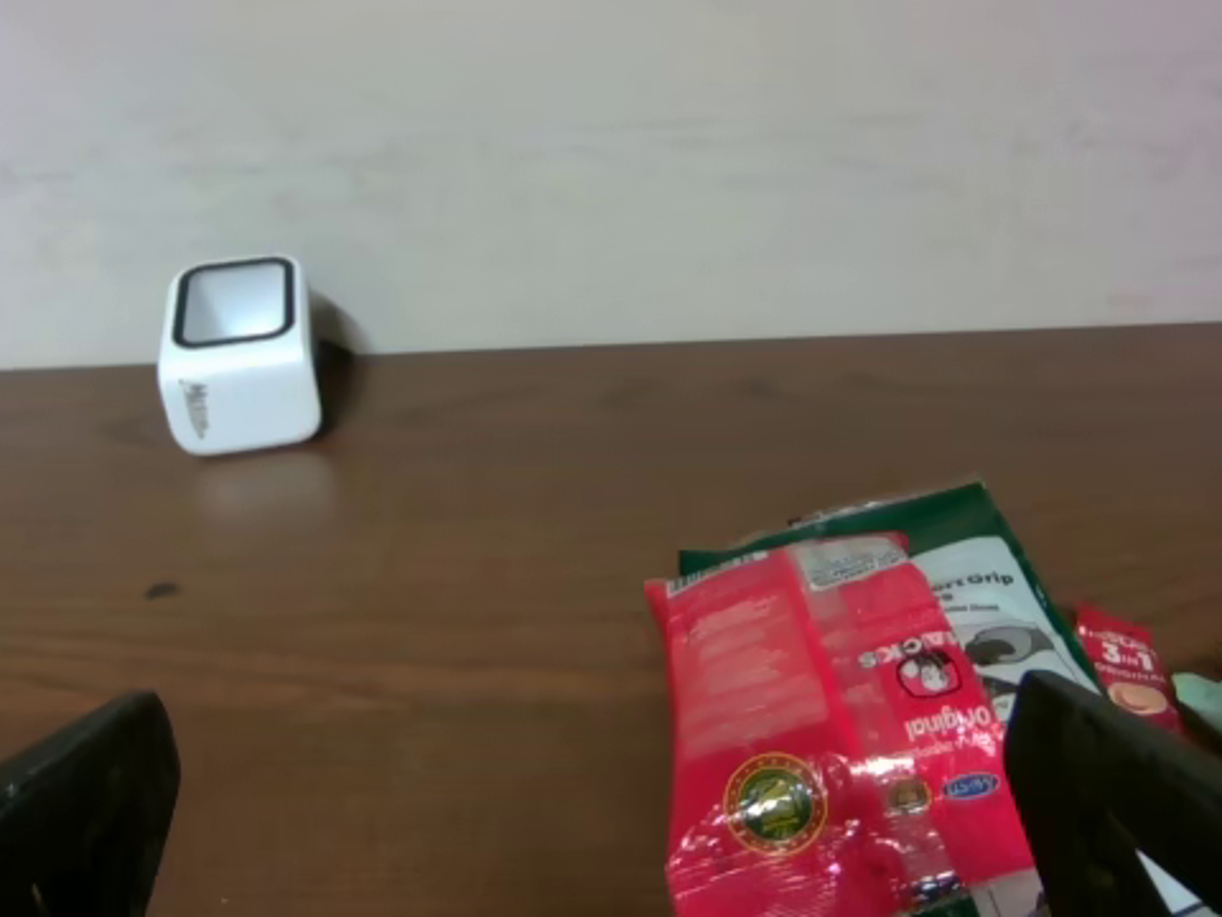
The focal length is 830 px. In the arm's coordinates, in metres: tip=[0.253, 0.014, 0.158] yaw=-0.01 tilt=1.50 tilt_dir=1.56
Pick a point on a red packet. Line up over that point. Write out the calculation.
Red packet: at (838, 727)
Going straight down, the gripper lands: below the picture
Offset right in the picture ≈ 0.069 m
Offset up in the picture ≈ 0.110 m
Picture right, in the arm's axes = (cos(yaw), sin(yaw)) = (cos(-0.01), sin(-0.01)) = (1.000, -0.010)
Picture up, in the arm's axes = (-sin(yaw), cos(yaw)) = (0.010, 1.000)
Move = offset right × picture right + offset up × picture up = 0.069 × (1.000, -0.010) + 0.110 × (0.010, 1.000) = (0.070, 0.109) m
New position = tip + move = (0.253, 0.014) + (0.070, 0.109) = (0.323, 0.123) m
Length of the move = √(0.070² + 0.109²) = 0.130 m
Lined up to begin with (within 0.02 m)? 0.130 ≥ 0.02, so no
